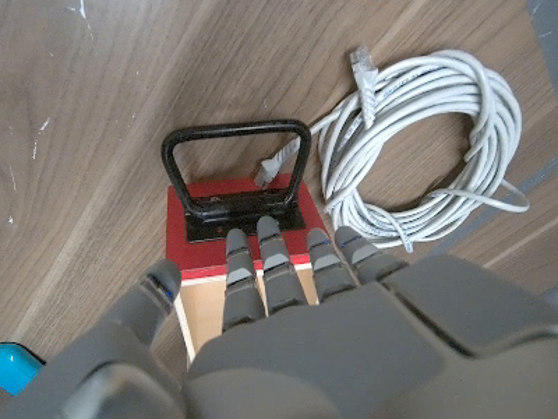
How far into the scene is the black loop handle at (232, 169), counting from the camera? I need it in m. Roughly 0.257 metres
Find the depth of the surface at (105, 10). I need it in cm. Roughly 17.6 centimetres
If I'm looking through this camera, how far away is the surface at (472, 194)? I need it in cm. Roughly 29.3 centimetres
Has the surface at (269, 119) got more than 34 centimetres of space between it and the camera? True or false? False
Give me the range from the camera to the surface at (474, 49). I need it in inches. Roughly 9.9 inches
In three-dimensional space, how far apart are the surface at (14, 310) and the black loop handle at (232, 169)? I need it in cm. Roughly 26.7 centimetres
